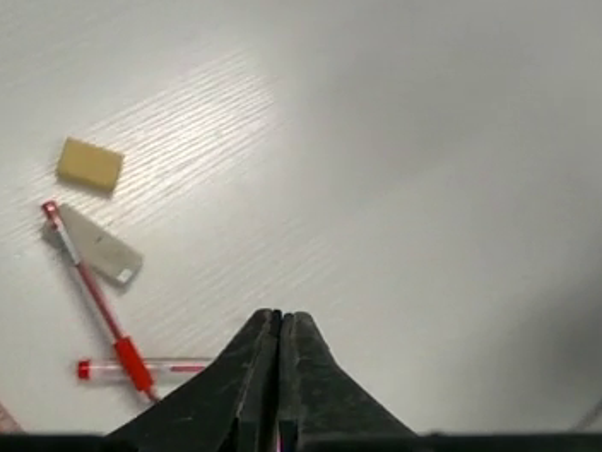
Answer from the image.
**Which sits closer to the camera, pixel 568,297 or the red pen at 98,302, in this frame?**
The red pen at 98,302, I think.

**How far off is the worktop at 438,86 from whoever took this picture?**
Looks like 46.2 centimeters.

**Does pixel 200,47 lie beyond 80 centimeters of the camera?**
no

